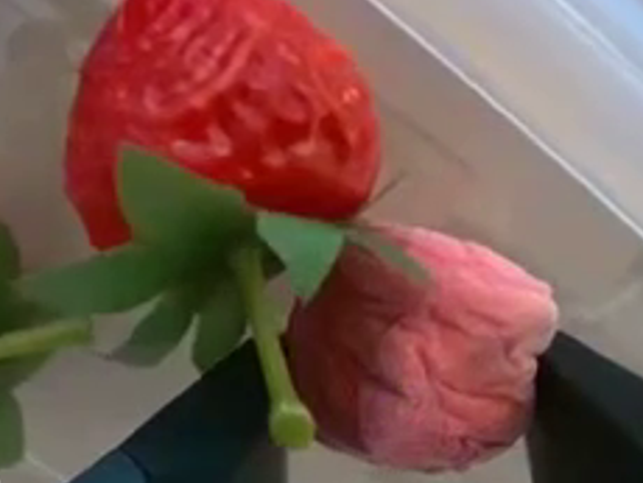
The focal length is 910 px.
To slide the pale pink strawberry at pixel (426, 358) away from the centre of the photo, which side of it should you push on, right or left?
(a) right
(b) left
-> b
For a narrow frame that holds only half the photo, right or left, which half should go in so the pale pink strawberry at pixel (426, 358) is excluded?
(a) left
(b) right
-> a
